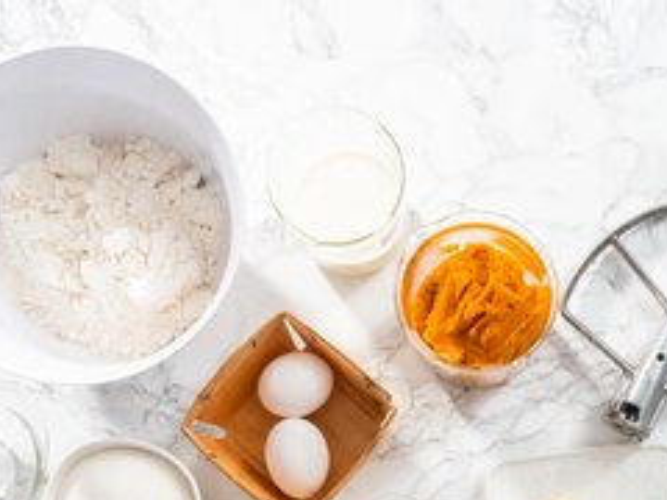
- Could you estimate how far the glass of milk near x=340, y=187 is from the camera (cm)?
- 115.4 centimeters from the camera.
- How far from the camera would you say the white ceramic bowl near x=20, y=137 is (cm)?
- Looks like 108.2 centimeters.
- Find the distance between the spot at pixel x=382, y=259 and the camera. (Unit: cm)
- Looks like 116.8 centimeters.
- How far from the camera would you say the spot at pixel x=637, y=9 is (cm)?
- It's about 119.3 centimeters away.
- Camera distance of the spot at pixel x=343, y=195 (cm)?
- About 115.4 centimeters.
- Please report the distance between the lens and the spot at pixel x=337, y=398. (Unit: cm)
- Roughly 114.6 centimeters.
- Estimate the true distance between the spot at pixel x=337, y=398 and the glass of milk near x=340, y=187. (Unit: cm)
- roughly 13.8 centimeters
